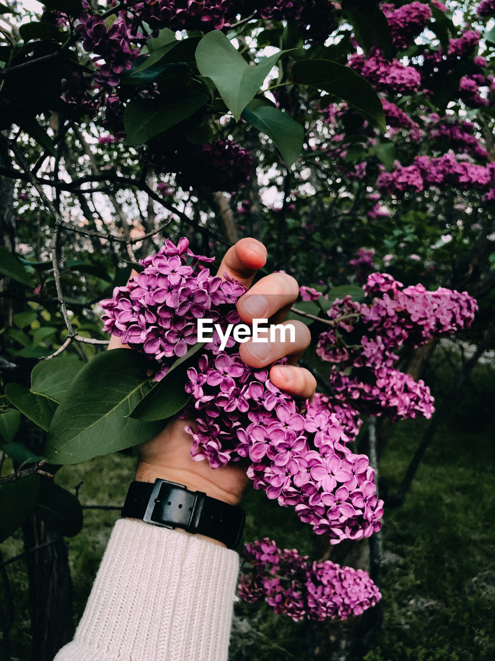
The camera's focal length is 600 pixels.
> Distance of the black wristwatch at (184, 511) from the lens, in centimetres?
33.0 cm
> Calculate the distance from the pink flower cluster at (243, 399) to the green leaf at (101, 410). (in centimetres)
7.4 cm
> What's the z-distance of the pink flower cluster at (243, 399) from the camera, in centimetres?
31.3 cm
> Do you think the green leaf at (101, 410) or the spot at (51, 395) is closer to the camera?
The green leaf at (101, 410)
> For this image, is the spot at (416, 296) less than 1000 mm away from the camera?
Yes
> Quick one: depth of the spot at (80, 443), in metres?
0.303 m
